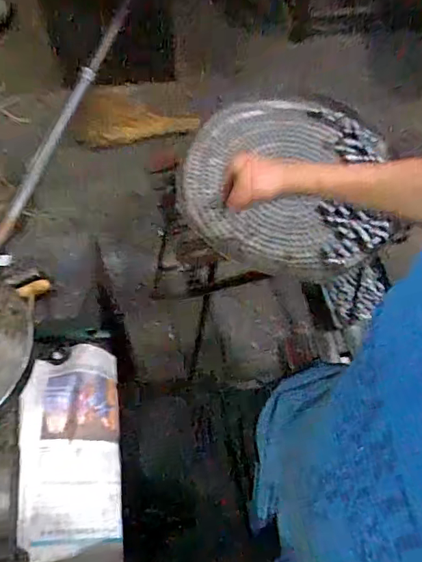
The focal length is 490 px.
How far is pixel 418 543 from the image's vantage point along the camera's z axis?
47.4 centimetres

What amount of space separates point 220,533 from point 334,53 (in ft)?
2.72

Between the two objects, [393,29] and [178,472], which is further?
[393,29]

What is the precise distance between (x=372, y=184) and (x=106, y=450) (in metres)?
0.44

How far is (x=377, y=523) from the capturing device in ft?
1.63

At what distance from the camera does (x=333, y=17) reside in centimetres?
87.6

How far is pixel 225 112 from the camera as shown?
902 mm

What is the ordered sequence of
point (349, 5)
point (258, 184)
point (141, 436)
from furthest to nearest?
point (349, 5) → point (141, 436) → point (258, 184)

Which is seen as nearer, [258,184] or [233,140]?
[258,184]

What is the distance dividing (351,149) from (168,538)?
2.310 ft

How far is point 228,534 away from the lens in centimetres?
59.5

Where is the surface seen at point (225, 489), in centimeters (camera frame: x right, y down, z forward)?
(1.9, 28.0, 64.2)

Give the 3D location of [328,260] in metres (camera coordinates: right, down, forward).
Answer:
(0.189, -0.033, 0.779)

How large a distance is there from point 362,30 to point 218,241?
0.48m

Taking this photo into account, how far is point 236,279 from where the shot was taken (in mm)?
800

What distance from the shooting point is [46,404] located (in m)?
0.56

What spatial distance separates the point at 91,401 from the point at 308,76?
72.9cm

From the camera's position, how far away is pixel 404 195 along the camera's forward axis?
1.862 feet

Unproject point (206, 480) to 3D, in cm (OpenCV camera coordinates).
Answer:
(-0.5, 27.0, 65.0)

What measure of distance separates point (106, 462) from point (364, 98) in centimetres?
78.0

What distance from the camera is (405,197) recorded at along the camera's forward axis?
1.865ft

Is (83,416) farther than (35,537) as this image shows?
Yes

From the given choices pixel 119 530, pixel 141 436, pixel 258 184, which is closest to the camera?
pixel 119 530
